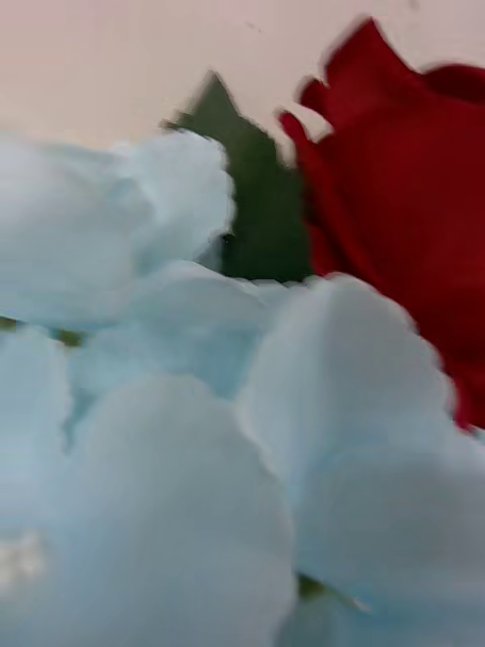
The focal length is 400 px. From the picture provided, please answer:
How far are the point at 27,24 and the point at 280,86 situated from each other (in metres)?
0.065

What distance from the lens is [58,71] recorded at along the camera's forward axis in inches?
3.78

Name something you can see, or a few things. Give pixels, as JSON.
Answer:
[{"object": "dark leaf", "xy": [254, 203]}]

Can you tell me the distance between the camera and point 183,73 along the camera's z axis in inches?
4.10

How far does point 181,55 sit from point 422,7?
7.7cm

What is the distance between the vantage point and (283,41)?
110 millimetres

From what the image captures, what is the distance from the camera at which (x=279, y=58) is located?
0.110 metres

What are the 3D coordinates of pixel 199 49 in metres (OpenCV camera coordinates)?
(-0.011, -0.073, 0.104)

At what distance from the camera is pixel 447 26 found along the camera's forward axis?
0.123m

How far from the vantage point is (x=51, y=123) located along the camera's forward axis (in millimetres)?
98

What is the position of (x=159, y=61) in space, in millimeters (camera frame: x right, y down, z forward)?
(-21, -68, 102)

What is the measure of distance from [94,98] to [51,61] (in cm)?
1.2

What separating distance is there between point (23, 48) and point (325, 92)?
0.079 m

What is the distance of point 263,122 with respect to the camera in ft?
0.371

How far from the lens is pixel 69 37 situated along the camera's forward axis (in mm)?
95
